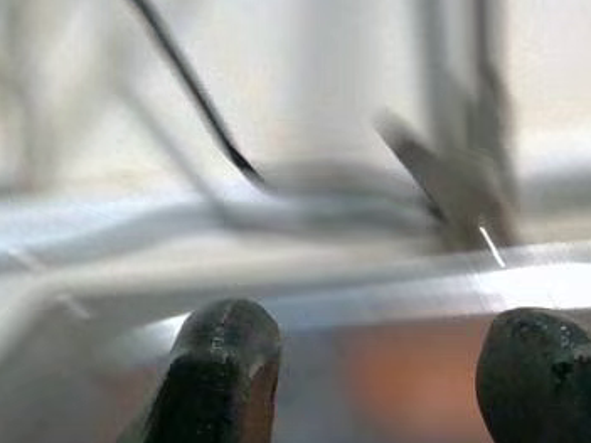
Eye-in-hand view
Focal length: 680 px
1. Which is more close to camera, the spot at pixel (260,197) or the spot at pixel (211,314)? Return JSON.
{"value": "spot at pixel (211,314)"}
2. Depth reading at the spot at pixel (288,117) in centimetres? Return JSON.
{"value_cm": 42.9}
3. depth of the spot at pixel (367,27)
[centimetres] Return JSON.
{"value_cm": 40.2}
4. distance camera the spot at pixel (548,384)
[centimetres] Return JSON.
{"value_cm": 7.5}
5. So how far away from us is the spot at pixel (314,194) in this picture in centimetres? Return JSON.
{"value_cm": 43.5}
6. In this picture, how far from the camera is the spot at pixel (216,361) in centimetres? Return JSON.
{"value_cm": 7.4}
